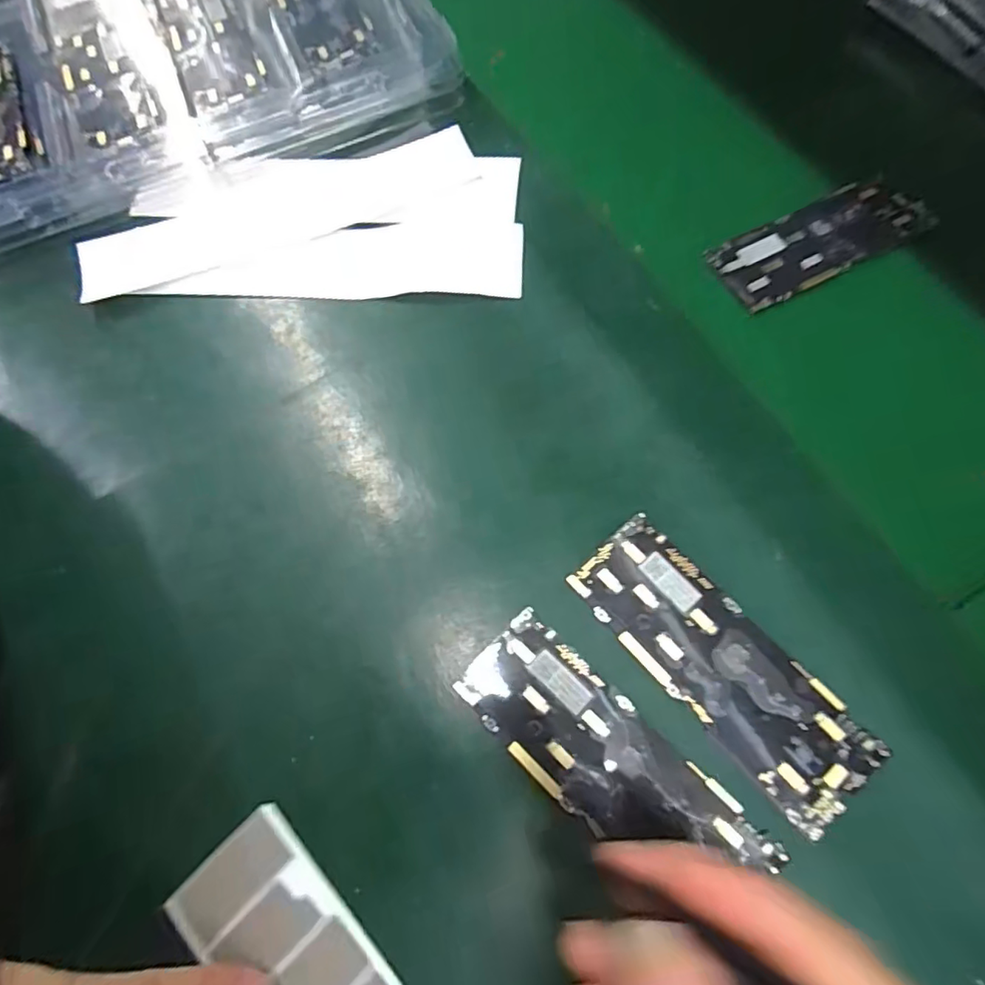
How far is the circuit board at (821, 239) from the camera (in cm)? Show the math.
Edge pixels: (726, 289), (919, 199)
Actual span ~ 11.2 cm
Apparent span = sqrt((919 - 726)**2 + (289 - 199)**2) = 213 px
Focal length ~ 570 px
Depth = focal length * actual span / apparent span = 570 * 11.2 / 213 = 30.0 cm
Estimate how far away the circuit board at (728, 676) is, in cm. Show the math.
Edge pixels: (600, 546), (848, 794)
Actual span ~ 13.6 cm
Apparent span = sqrt((848 - 600)**2 + (794 - 546)**2) = 351 px
Depth = focal length * actual span / apparent span = 570 * 13.6 / 351 = 22.1 cm
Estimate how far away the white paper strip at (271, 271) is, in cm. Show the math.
Edge pixels: (82, 266), (522, 257)
Actual span ~ 23.3 cm
Apparent span = sqrt((522 - 82)**2 + (266 - 257)**2) = 440 px
Depth = focal length * actual span / apparent span = 570 * 23.3 / 440 = 30.2 cm
